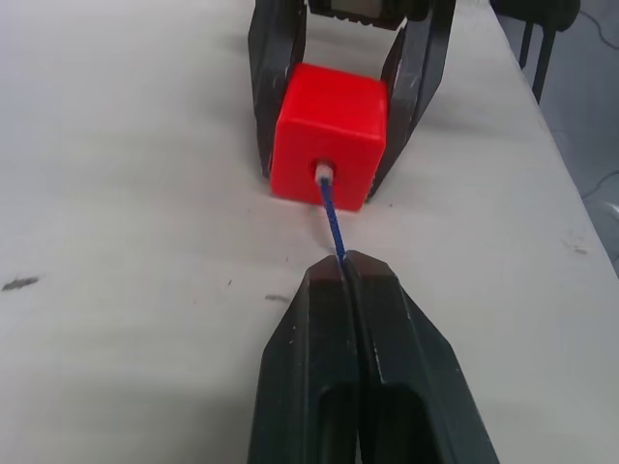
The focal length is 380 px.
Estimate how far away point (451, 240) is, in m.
0.115
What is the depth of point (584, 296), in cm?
11.0
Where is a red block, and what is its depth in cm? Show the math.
Position in the image: (332, 121)
Edges: (277, 127), (383, 149)
Size in pixels = √((383 - 277)² + (149 - 127)²) = 108 px
Physical size ≈ 2.8 cm
Distance from the camera = focal length × physical size / size in pixels = 380 × 2.8 / 108 = 9.9 cm
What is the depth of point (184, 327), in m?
0.089
